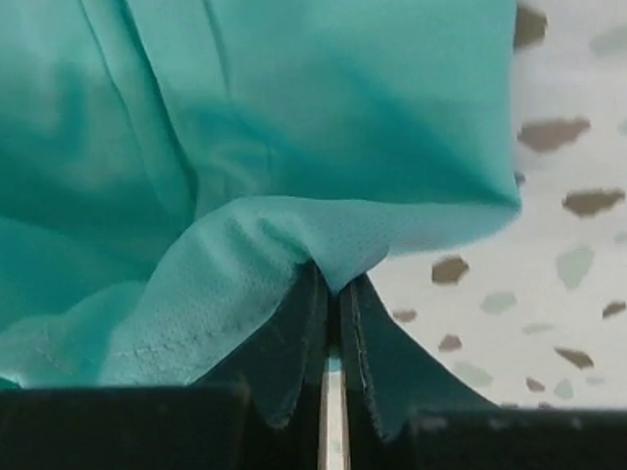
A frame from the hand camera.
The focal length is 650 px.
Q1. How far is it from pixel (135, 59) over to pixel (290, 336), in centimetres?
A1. about 12.7 centimeters

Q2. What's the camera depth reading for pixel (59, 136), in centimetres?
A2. about 21.7 centimeters

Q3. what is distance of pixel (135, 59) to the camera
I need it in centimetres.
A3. about 19.3 centimeters

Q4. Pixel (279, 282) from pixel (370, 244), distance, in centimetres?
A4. about 2.2 centimeters

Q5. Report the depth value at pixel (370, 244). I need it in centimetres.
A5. about 13.9 centimeters

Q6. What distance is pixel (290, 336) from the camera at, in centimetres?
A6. about 9.9 centimeters

